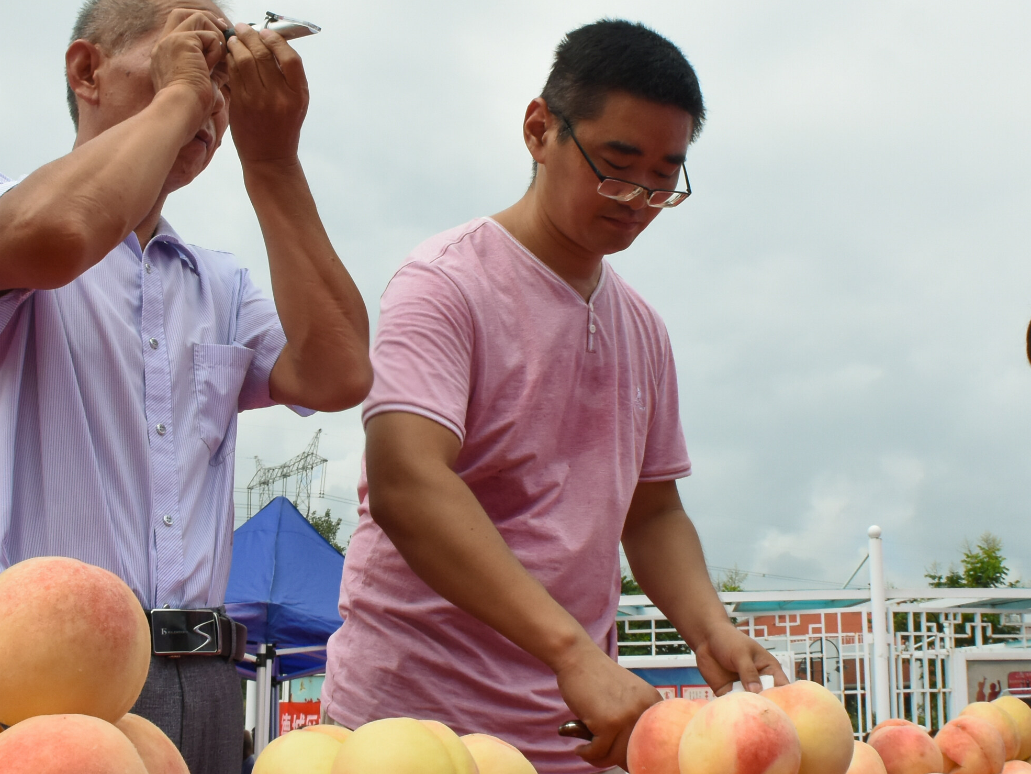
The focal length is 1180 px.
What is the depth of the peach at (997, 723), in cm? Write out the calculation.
Edge pixels: (965, 707), (1017, 757)
Real size ≈ 12.2 cm
Size in the image = sqrt((1017 - 965)^2 + (757 - 707)^2) = 72 px
Distance from the camera = focal length * real size / size in the image = 1180 * 12.2 / 72 = 199.9 cm
